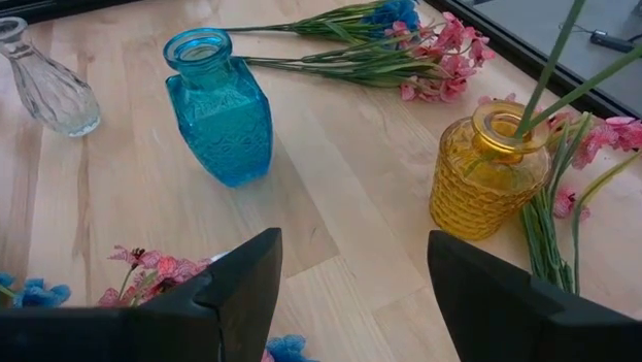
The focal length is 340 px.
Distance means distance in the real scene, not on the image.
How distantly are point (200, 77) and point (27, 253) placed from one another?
0.711 feet

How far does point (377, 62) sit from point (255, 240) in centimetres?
34.0

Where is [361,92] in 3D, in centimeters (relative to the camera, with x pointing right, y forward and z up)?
(4.7, 38.5, 10.3)

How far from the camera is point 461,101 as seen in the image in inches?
14.43

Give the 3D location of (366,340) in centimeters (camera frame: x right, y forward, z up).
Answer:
(3.1, 22.4, -10.9)

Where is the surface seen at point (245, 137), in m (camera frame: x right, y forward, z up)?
(-0.058, 0.257, 0.033)

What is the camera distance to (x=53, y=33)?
1.669 ft

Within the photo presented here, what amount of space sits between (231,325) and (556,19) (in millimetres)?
2745

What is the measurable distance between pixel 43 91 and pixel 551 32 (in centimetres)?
250.7

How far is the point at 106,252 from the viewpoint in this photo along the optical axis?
0.908 feet

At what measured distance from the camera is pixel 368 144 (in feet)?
1.098

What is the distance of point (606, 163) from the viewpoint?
304 mm

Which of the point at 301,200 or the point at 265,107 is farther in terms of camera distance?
the point at 301,200

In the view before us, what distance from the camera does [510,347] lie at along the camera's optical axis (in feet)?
0.213

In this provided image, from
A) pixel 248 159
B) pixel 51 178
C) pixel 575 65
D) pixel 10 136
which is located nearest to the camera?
pixel 248 159

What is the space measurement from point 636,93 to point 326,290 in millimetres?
2196

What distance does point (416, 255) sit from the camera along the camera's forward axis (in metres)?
0.260

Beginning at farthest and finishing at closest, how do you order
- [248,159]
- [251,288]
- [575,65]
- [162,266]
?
[575,65] > [248,159] > [162,266] > [251,288]

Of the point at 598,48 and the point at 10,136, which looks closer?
the point at 10,136

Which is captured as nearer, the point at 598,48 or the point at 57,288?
the point at 57,288

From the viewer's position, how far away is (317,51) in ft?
1.444

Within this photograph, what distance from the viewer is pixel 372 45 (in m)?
0.393

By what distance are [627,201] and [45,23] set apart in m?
0.789
